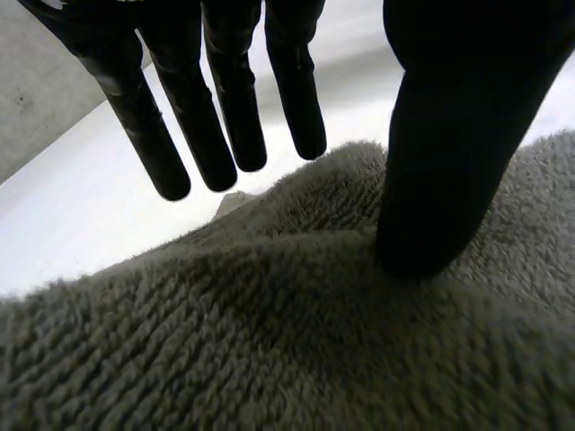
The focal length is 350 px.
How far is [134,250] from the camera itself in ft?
0.918

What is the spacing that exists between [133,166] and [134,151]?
0.041 meters

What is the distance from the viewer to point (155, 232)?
28.5 centimetres

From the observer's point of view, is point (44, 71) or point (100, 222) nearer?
point (100, 222)

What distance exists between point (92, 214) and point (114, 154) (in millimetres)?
119

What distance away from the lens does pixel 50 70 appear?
1.960 feet

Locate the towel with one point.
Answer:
(270, 341)

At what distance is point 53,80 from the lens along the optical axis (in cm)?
60.2

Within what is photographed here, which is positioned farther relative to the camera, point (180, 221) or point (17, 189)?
point (17, 189)

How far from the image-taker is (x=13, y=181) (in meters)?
0.536

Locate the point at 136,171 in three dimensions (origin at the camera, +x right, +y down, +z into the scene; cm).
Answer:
(-16.6, -5.1, 38.2)

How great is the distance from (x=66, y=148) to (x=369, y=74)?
478 mm

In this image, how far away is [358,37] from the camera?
1.300ft

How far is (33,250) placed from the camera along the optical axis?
1.144 feet

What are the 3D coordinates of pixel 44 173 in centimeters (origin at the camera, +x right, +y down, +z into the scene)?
(-35.1, -6.5, 50.3)

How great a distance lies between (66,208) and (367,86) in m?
0.339

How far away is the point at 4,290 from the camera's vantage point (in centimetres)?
31.5

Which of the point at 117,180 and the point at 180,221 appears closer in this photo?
the point at 180,221
